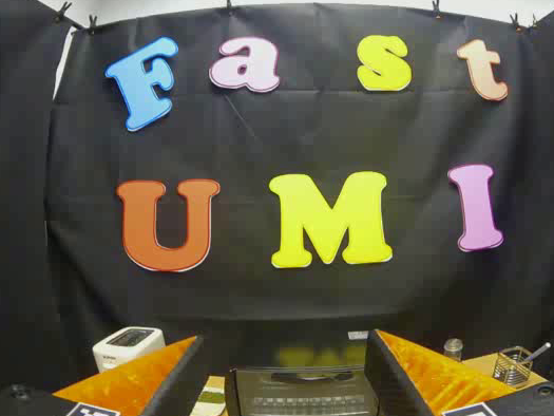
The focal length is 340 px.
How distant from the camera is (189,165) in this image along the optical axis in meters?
0.941

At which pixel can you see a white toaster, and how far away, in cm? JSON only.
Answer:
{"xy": [128, 347], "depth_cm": 63.4}

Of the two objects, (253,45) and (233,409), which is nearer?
(233,409)

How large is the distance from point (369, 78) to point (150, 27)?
792mm

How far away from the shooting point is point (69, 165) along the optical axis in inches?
34.49

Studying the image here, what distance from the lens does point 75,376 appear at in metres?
0.813

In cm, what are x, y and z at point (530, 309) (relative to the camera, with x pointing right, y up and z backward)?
(79.2, -37.9, -79.8)

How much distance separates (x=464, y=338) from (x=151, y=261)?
0.942 meters

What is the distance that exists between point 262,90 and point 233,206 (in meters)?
0.407

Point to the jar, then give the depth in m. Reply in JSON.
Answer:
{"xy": [515, 364], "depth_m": 0.484}

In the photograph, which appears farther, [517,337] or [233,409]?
[517,337]

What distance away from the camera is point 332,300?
85.3 centimetres

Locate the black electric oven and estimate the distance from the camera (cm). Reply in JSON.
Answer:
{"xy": [304, 396], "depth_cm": 51.6}

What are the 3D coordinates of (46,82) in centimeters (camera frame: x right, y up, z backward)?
(-74.8, 44.3, -82.8)

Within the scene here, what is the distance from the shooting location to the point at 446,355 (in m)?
0.536

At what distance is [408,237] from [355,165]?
0.276 meters

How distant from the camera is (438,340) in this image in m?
0.819

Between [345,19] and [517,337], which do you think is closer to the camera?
[517,337]

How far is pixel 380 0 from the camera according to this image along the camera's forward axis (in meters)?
1.036

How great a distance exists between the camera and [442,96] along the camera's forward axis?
920mm
